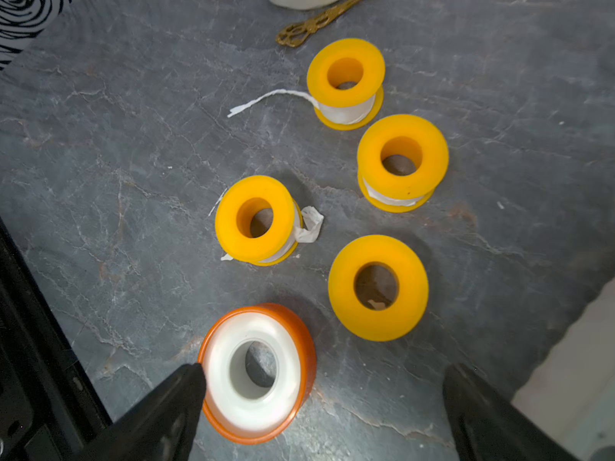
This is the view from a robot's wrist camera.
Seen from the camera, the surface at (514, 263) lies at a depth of 15.8 cm.
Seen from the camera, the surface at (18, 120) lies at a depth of 29.6 cm.
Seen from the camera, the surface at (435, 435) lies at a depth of 14.9 cm.
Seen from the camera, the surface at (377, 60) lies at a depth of 18.5 cm.
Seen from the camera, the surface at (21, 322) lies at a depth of 23.3 cm.
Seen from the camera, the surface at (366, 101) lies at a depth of 18.1 cm.
